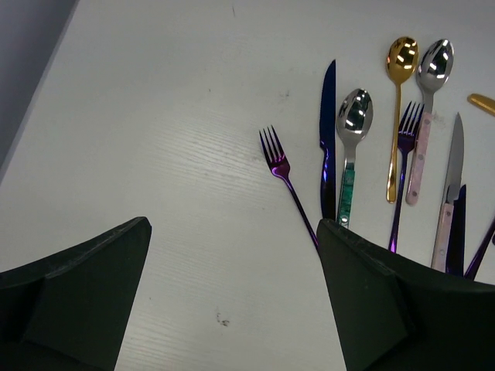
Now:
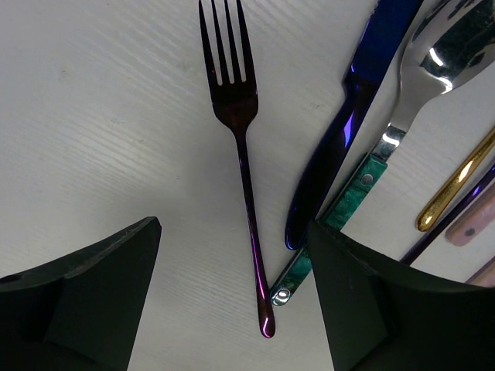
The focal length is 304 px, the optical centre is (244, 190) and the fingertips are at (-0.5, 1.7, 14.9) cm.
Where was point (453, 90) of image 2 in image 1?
[365, 136]
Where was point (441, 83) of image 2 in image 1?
[357, 132]
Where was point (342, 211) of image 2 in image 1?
[346, 199]
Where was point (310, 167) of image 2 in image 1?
[322, 186]
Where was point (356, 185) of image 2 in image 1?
[346, 184]
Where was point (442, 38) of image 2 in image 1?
[348, 114]
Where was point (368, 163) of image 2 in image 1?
[346, 173]
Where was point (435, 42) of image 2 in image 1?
[346, 116]
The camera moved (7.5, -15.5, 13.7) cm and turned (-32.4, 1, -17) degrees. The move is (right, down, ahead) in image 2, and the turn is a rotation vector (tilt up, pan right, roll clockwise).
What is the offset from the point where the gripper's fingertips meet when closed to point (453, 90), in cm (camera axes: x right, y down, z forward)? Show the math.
In image 1: (365, 136)
Lens distortion: small
With the camera's turn undone = (365, 136) rotated by (32.4, -1, 17) degrees = (435, -27)
Shift in y = -27 − 90 = -117 px
Pixels from centre = -27 − 190 = -217 px
Depth = (focal length × move down − pixels from centre × move ahead) / shift = (304 × (-15.5) − (-217) × 13.7) / (-117) = (-4712 − (-2972.9)) / (-117) = -1739.1 / (-117) = 14.9 cm
Right of the camera ≈ 10.4 cm
Down from the camera ≈ -5.0 cm
Offset = (right, down, depth) − fingertips = (10.4, -5.0, 14.9) − (-0.5, 1.7, 14.9) = (10.9, -6.7, 0.0) cm
Between the fingers? no
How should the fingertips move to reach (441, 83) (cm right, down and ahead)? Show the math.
In image 1: (357, 132)
Lens distortion: small
With the camera's turn undone = (357, 132) rotated by (32.4, -1, 17) degrees = (429, -37)
Shift in y = -37 − 83 = -120 px
Pixels from centre = -37 − 190 = -227 px
Depth = (focal length × move down − pixels from centre × move ahead) / shift = (304 × (-15.5) − (-227) × 13.7) / (-120) = (-4712 − (-3109.9)) / (-120) = -1602.1 / (-120) = 13.4 cm
Right of the camera ≈ 8.9 cm
Down from the camera ≈ -4.7 cm
Offset = (right, down, depth) − fingertips = (8.9, -4.7, 13.4) − (-0.5, 1.7, 14.9) = (9.4, -6.4, -1.5) cm
Between the fingers? no
